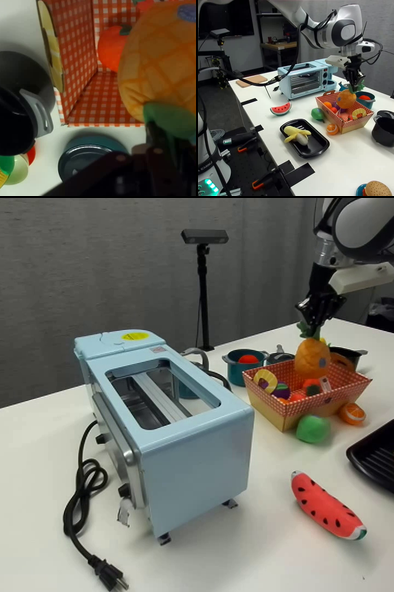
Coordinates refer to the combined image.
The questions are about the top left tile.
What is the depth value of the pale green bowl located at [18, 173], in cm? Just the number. 41
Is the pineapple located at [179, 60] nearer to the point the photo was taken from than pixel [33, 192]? Yes
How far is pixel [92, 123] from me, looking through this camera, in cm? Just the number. 28
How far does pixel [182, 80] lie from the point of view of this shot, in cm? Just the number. 15
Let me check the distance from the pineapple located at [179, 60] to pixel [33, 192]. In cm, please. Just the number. 43
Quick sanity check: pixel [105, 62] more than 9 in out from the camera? Yes
